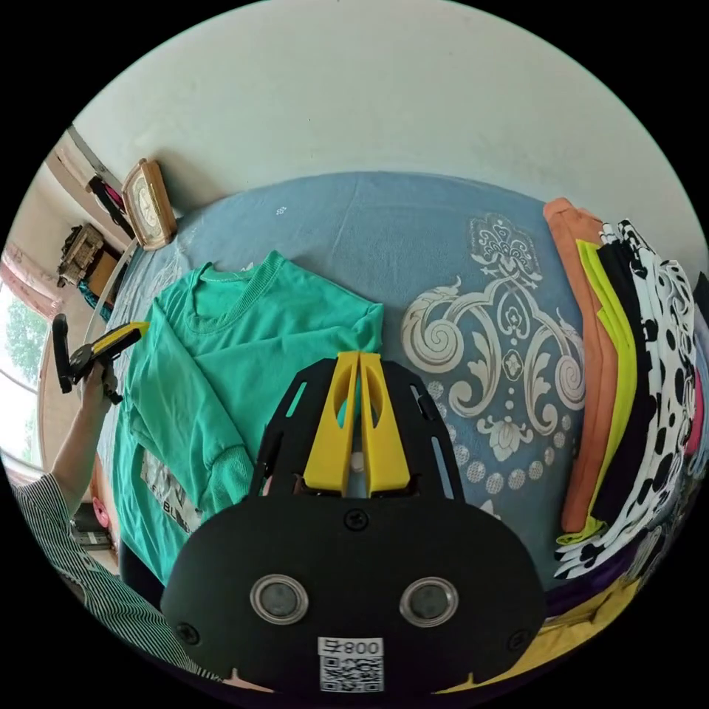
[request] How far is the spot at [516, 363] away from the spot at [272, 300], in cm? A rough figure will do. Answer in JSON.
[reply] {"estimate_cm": 32}
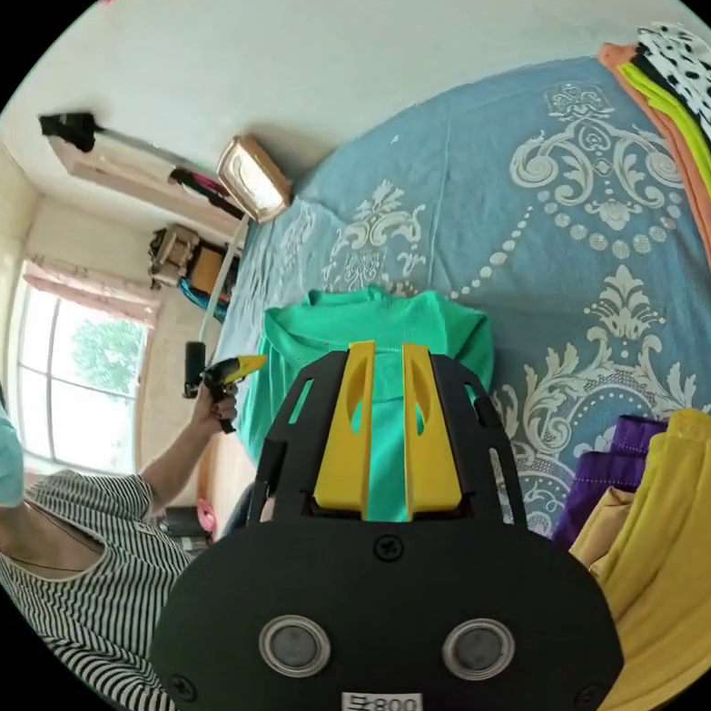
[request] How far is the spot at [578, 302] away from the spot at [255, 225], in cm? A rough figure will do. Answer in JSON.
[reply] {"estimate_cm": 145}
